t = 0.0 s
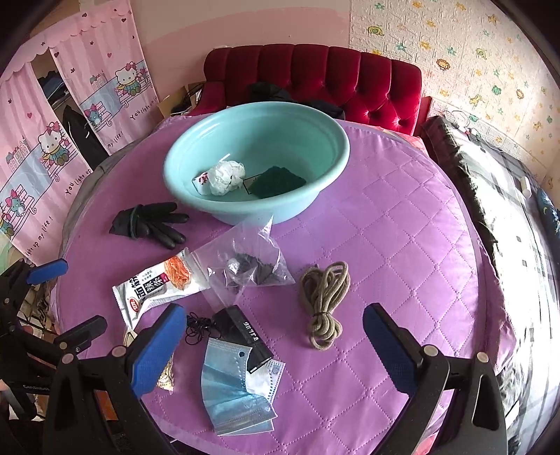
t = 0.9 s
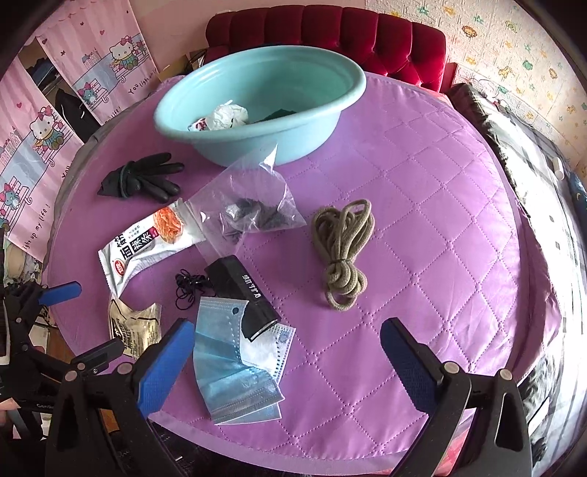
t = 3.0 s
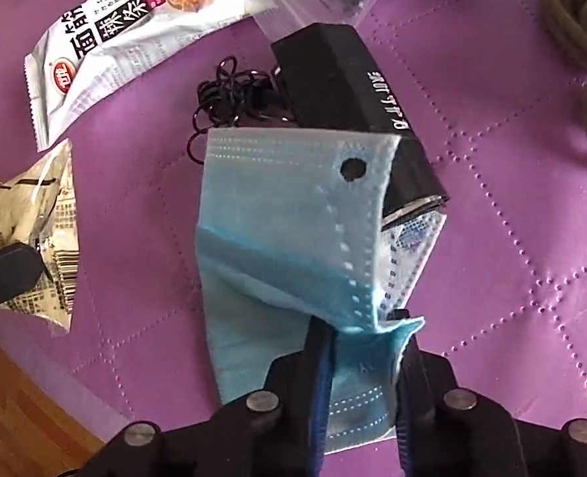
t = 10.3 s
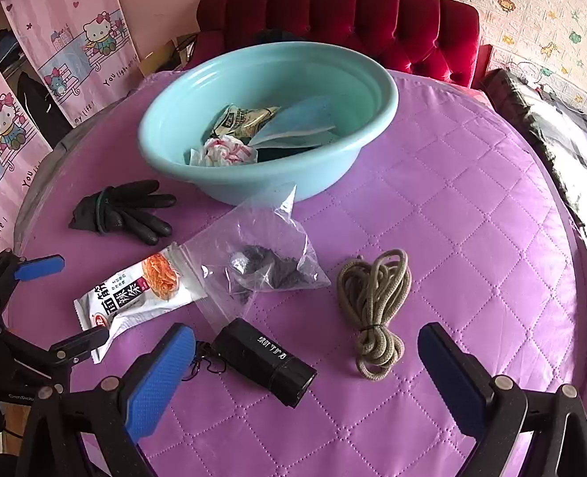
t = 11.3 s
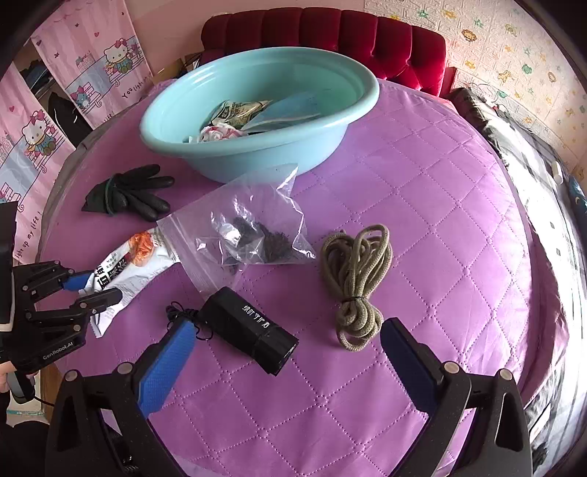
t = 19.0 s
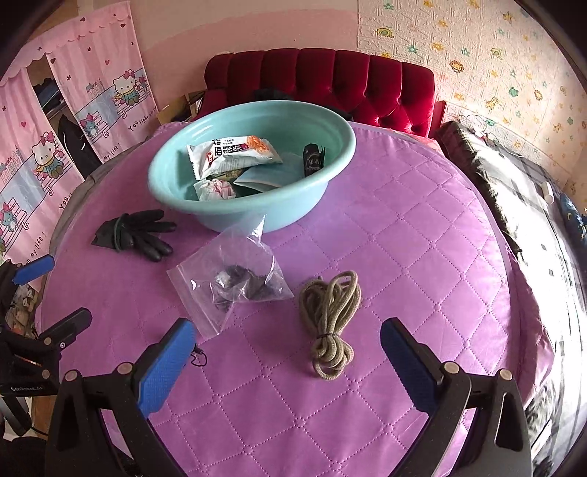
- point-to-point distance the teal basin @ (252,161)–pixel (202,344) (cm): 24.8
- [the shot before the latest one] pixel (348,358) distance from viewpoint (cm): 16.4
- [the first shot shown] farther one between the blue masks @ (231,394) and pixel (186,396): pixel (186,396)
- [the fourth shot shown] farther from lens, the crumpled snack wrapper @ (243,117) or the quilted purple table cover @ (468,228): crumpled snack wrapper
